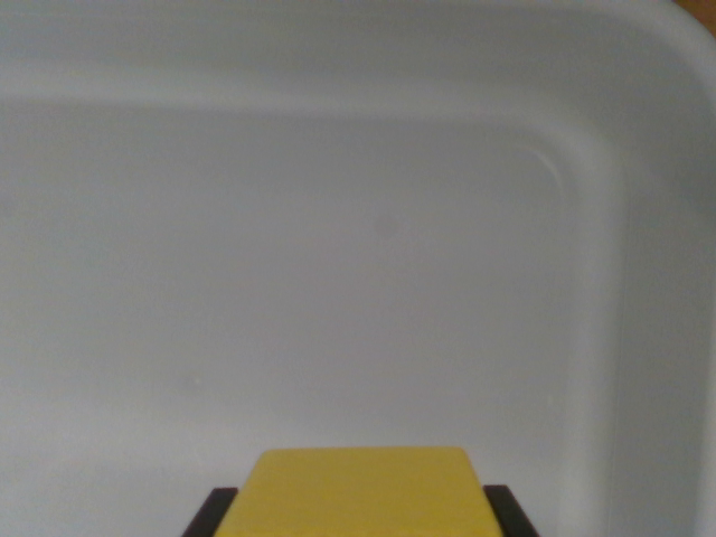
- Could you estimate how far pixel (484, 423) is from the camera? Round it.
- 43 cm
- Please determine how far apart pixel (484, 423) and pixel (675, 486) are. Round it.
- 11 cm
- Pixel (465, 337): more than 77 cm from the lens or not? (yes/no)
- No
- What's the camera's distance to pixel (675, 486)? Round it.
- 41 cm
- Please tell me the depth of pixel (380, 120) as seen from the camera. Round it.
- 42 cm
